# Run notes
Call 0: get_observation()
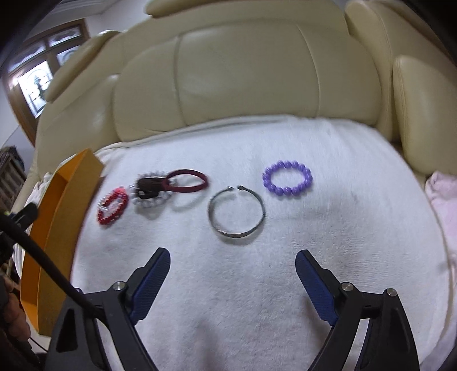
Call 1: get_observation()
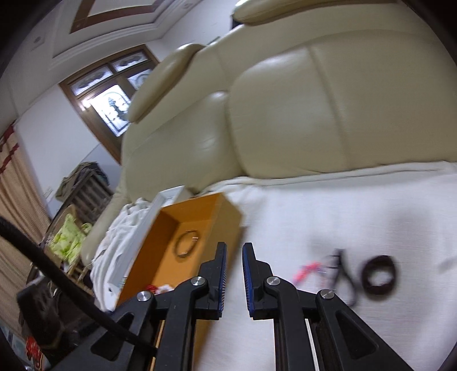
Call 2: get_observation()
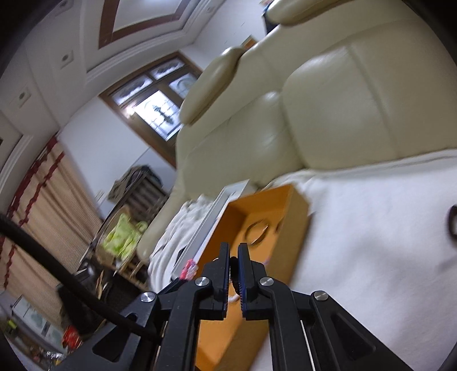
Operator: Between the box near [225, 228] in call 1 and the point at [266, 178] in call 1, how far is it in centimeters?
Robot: About 16.0 centimeters.
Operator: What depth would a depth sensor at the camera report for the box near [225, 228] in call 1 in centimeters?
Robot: About 24.9 centimeters.
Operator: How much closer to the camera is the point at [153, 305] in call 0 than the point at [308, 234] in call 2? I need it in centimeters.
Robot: 13.2 centimeters.
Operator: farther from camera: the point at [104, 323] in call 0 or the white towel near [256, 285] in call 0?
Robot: The white towel near [256, 285] in call 0.
